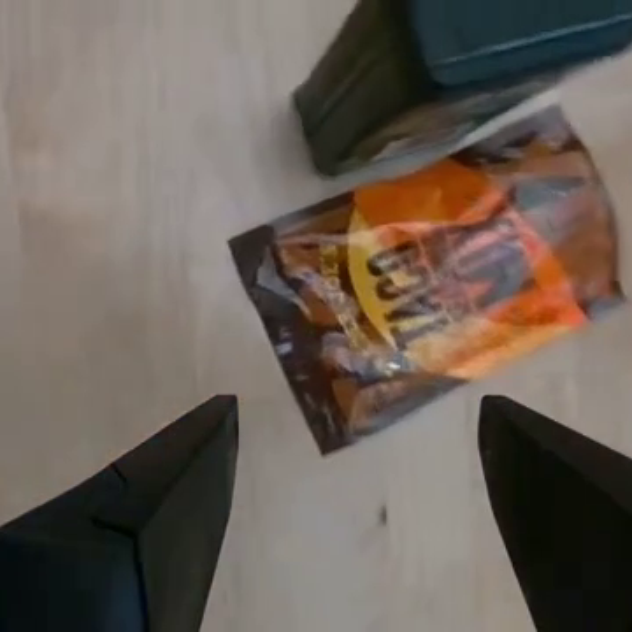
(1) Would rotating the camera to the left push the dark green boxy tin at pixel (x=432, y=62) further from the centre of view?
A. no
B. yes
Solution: B
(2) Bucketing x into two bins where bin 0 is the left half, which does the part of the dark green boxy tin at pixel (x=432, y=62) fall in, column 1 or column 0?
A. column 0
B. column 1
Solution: B
